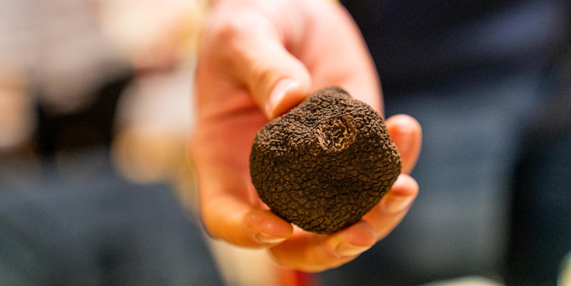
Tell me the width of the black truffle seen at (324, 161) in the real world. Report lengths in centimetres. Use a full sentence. The black truffle seen at (324, 161) measures 6.0 centimetres across.
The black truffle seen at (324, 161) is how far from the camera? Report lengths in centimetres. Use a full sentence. The range from the camera to the black truffle seen at (324, 161) is 19.6 centimetres.
